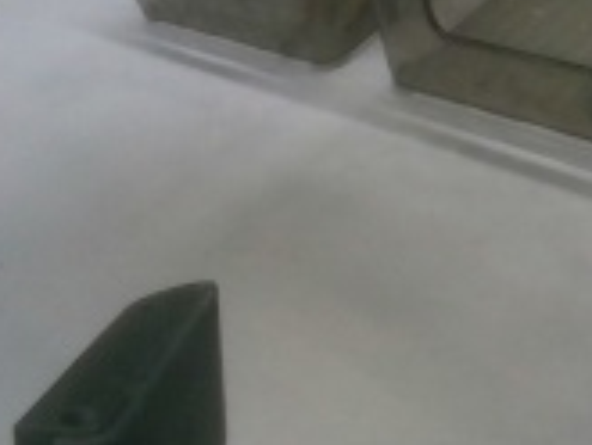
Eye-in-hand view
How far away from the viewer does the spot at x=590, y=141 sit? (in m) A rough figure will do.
0.27
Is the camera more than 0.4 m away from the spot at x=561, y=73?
Nope
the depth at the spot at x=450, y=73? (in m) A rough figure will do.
0.30
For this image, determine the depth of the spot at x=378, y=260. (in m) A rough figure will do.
0.26
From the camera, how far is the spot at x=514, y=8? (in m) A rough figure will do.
0.26
